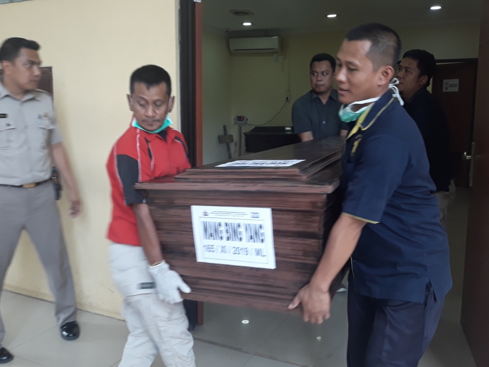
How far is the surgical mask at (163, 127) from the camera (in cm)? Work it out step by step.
Edge pixels: (131, 126), (171, 121)
Actual size: about 14.7 cm
Size in the image = sqrt((171 - 131)^2 + (126 - 121)^2) = 40 px
Focal length: about 460 px
Depth = focal length * actual size / size in the image = 460 * 14.7 / 40 = 169.1 cm
